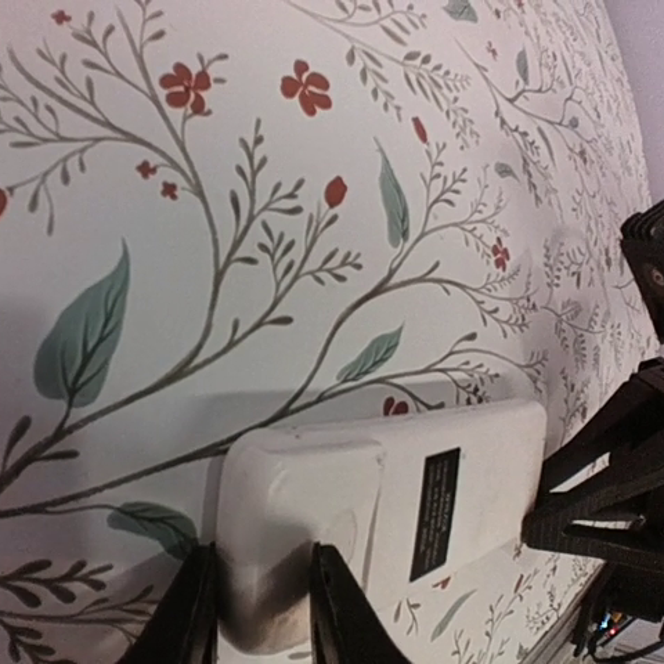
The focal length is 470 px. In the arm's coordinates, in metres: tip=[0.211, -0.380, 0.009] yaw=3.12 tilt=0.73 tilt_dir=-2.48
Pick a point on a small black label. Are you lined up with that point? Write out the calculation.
Small black label: pixel (440, 466)
Spot straight below the gripper: (264, 569)
Offset right in the picture ≈ 0.052 m
Offset up in the picture ≈ 0.015 m
Picture right, in the arm's axes = (cos(yaw), sin(yaw)) = (cos(3.12), sin(3.12)) = (-1.000, 0.022)
Picture up, in the arm's axes = (-sin(yaw), cos(yaw)) = (-0.022, -1.000)
Move = offset right × picture right + offset up × picture up = 0.052 × (-1.000, 0.022) + 0.015 × (-0.022, -1.000) = (-0.052, -0.014) m
Target = tip + move = (0.211, -0.380) + (-0.052, -0.014) = (0.159, -0.394) m
Length of the move = √((-0.052)² + (-0.014)²) = 0.054 m
Lined up (within 0.02 m)? 0.054 ≥ 0.02, so no
